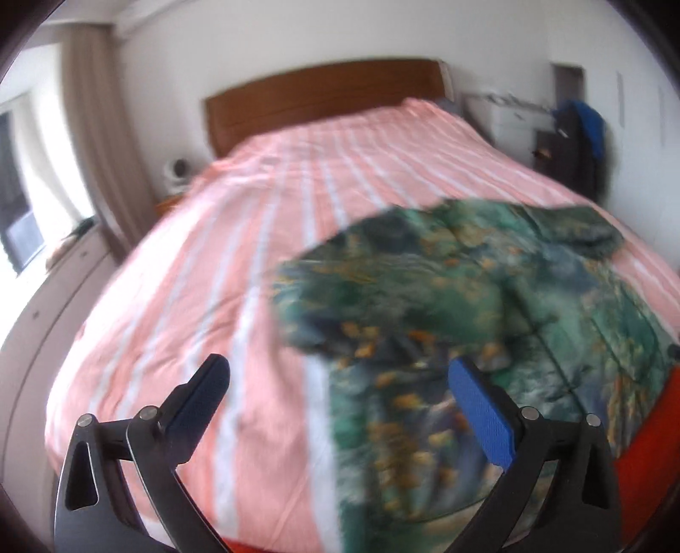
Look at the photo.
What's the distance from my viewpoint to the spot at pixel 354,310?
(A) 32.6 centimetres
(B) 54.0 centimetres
A

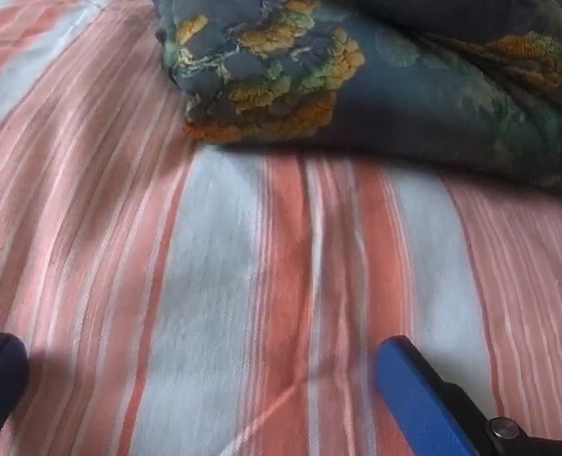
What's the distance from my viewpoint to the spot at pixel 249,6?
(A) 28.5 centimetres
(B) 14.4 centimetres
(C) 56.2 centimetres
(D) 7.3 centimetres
B

